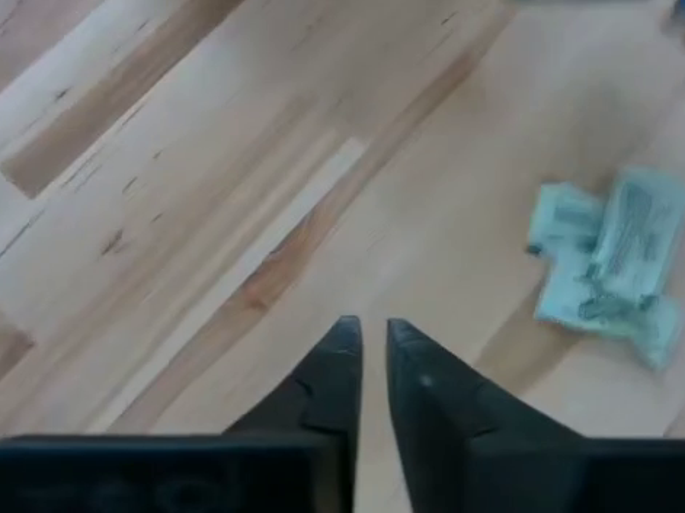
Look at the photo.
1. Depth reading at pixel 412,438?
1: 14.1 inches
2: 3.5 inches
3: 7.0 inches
2: 3.5 inches
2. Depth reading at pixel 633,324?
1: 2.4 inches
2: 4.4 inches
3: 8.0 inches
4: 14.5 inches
3: 8.0 inches
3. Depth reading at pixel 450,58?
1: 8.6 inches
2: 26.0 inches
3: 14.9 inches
1: 8.6 inches
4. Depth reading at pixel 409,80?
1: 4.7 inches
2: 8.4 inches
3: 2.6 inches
2: 8.4 inches
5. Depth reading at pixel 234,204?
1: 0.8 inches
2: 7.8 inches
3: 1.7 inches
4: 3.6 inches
2: 7.8 inches
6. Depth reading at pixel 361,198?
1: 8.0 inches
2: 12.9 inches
1: 8.0 inches
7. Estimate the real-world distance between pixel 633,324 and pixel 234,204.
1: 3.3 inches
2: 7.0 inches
2: 7.0 inches
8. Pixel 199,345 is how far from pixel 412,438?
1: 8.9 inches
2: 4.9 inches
2: 4.9 inches
